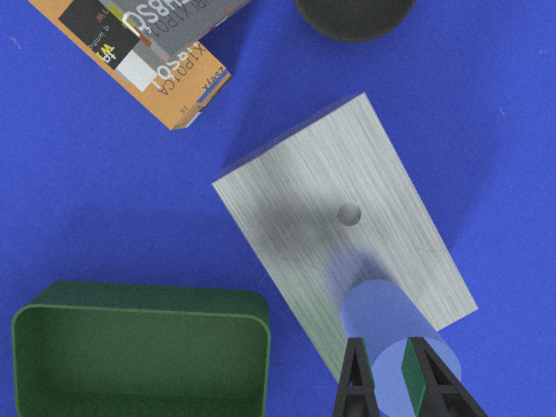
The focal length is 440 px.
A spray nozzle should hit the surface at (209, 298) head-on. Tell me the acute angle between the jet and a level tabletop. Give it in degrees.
About 0 degrees.
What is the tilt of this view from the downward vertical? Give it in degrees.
About 12 degrees.
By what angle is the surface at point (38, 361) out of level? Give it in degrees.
About 90 degrees.
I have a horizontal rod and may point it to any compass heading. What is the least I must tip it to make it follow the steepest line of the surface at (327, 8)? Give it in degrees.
About 0 degrees.
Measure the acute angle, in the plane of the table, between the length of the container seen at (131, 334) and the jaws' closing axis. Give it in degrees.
About 4 degrees.
